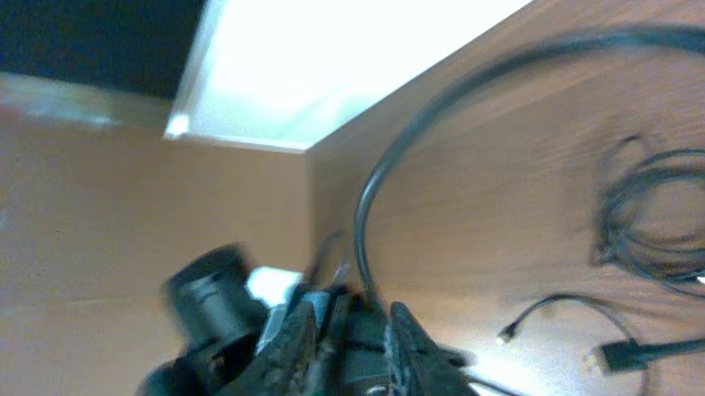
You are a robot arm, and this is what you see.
- the point at (x=114, y=277) camera depth: 80.4cm.
- further back: the point at (x=49, y=252) or the point at (x=203, y=139): The point at (x=203, y=139).
- nearest to cam (the point at (x=306, y=190)|the point at (x=143, y=129)): The point at (x=143, y=129).
- viewer distance to the point at (x=463, y=340): 58.5cm.
- the point at (x=449, y=68) depth: 64.0cm.
- 3D distance between the point at (x=49, y=252) and the point at (x=114, y=277): 13.3cm.
